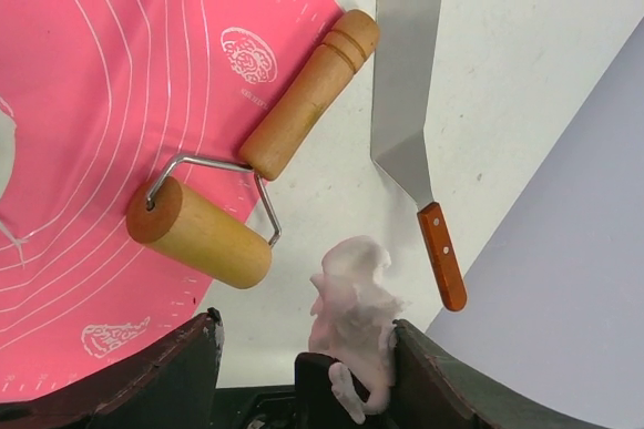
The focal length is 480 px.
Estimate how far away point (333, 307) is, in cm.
14.9
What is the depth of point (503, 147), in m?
0.600
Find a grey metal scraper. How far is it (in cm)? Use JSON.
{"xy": [392, 119], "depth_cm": 39.9}
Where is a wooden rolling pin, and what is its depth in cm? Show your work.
Location: (340, 55)
Endpoints: (295, 80), (328, 106)
Size in pixels = sqrt((328 - 295)**2 + (106 - 80)**2) = 42 px
Actual size ~ 2.5 cm
Distance = focal length * actual size / size in pixels = 480 * 2.5 / 42 = 28.6 cm
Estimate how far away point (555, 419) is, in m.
0.073
